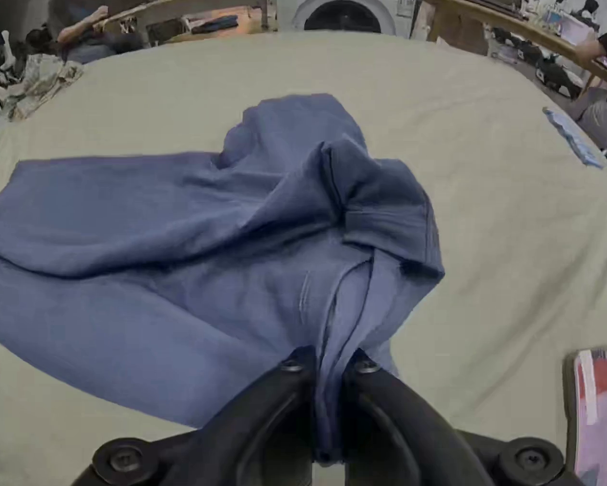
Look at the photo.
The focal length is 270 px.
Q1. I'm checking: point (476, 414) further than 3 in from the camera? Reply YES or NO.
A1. YES

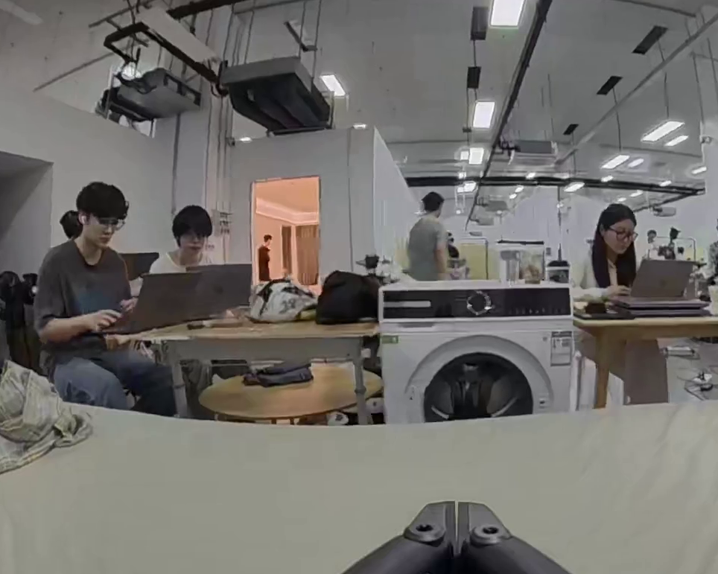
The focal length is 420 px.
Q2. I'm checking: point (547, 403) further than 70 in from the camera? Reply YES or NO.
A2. NO

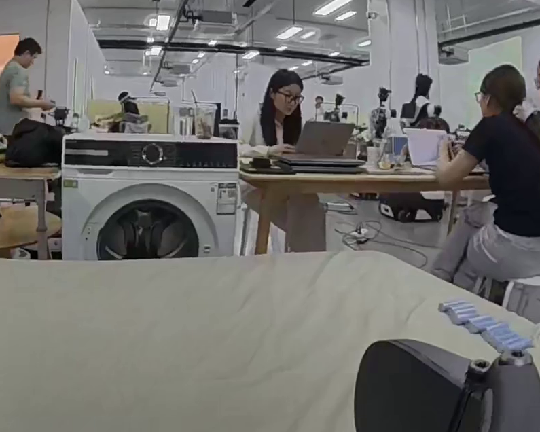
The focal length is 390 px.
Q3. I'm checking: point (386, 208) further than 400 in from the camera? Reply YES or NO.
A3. NO

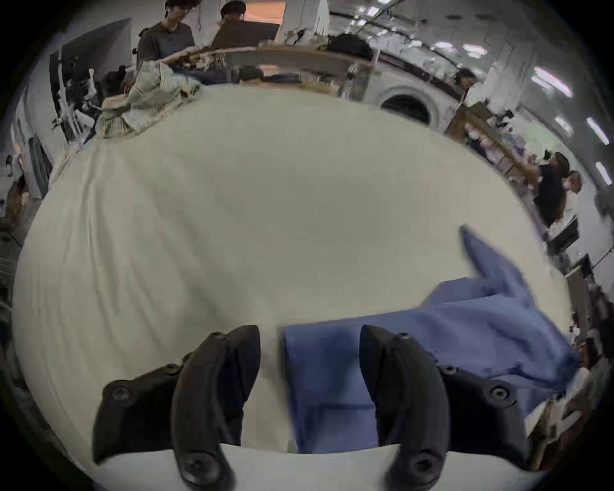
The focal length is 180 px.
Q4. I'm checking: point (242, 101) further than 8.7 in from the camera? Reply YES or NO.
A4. YES

